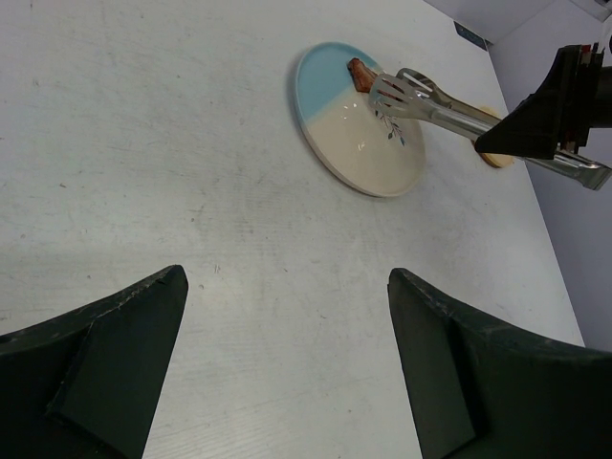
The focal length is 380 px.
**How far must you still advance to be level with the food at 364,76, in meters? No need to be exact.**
Roughly 0.37 m.

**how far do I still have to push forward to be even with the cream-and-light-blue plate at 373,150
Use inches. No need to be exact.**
Roughly 11 in.

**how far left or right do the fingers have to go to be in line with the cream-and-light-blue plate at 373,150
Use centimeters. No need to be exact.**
9 cm to the right.

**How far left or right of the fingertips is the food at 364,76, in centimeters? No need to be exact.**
9 cm to the right.

